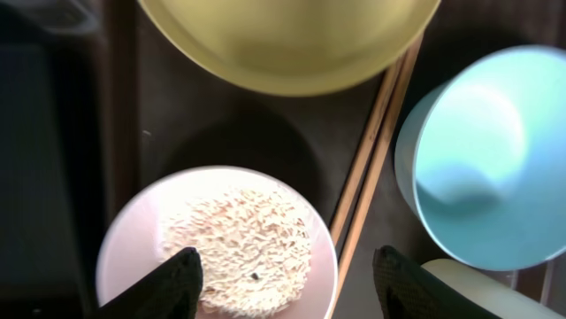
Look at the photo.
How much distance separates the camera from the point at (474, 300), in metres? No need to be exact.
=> Depth: 0.15 metres.
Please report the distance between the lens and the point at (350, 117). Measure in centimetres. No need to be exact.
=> About 19 centimetres from the camera.
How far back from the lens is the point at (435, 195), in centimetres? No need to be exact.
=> It's roughly 20 centimetres from the lens.
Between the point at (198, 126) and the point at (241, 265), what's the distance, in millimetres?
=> Roughly 91 millimetres in a straight line.
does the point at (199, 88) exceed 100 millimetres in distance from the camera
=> yes
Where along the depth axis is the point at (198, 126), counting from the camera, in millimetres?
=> Roughly 180 millimetres.
